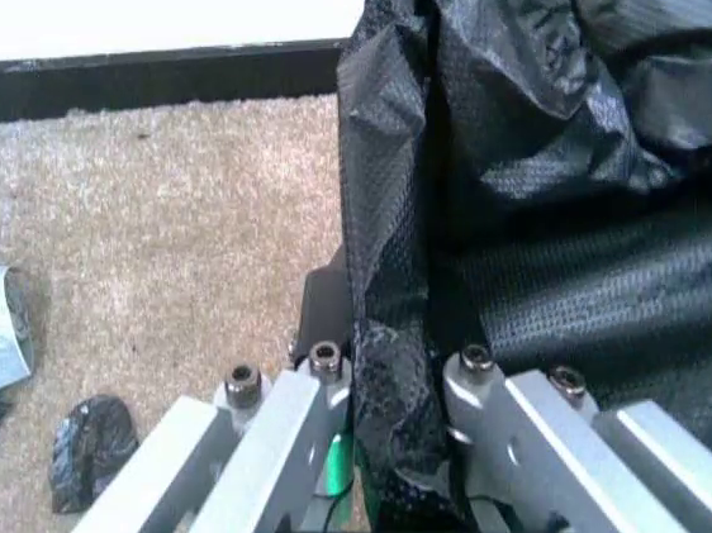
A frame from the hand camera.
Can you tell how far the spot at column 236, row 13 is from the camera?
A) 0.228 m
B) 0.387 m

B

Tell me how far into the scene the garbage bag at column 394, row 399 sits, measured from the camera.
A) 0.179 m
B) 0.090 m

B

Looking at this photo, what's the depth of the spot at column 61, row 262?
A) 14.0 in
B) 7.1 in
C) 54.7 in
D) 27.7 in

A

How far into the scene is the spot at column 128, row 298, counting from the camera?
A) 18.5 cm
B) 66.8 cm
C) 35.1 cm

C

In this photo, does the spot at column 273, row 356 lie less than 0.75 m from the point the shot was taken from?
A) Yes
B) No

A

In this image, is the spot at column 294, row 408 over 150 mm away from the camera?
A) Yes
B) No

B

